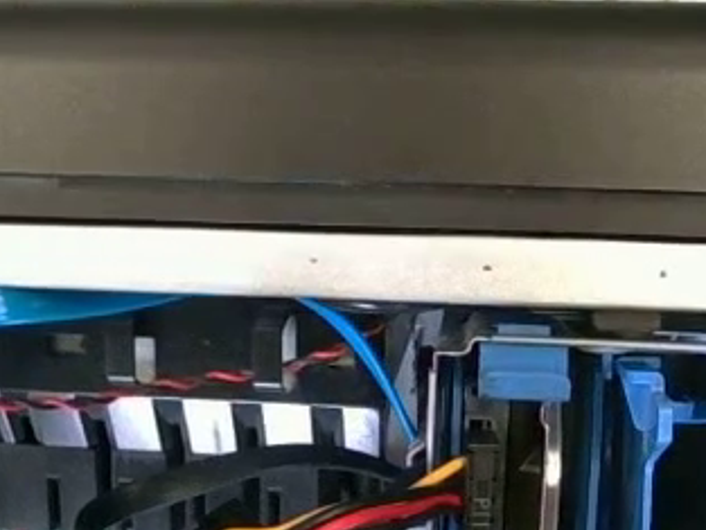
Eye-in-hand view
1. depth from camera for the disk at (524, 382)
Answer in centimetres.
The depth is 15.6 cm.
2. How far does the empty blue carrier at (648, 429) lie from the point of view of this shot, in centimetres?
Somewhere near 17.4 cm.
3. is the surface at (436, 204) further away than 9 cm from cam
yes
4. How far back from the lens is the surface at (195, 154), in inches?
It's about 5.8 in away.
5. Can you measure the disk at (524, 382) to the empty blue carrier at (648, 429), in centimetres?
About 3.6 cm, straight-line.
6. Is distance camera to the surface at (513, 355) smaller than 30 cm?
yes
